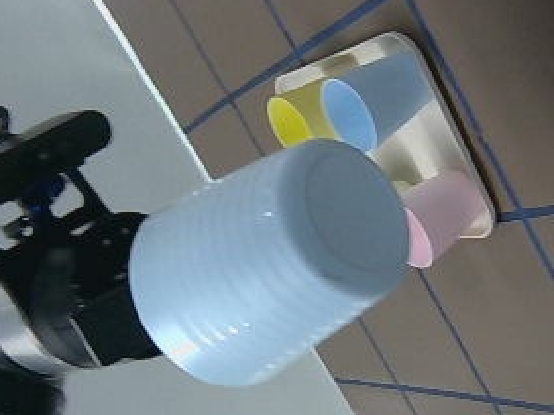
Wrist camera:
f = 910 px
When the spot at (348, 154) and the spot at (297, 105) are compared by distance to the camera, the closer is the spot at (348, 154).
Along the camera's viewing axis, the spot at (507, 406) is 1.073 m out.
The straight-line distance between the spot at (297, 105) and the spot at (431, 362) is 0.426 m.
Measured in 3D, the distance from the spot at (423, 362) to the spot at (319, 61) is 0.442 m.
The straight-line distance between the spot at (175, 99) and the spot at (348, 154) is 1.081 m.
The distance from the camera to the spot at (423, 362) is 1.204 m.
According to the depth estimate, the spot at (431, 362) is 1.186 m from the camera.
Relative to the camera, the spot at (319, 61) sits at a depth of 1.008 m.
